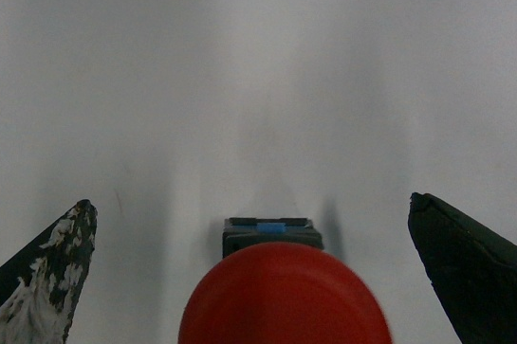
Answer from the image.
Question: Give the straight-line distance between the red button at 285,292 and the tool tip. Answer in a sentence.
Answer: Distance from the claw tips to the red button at 285,292 is estimated at 2.6 centimeters.

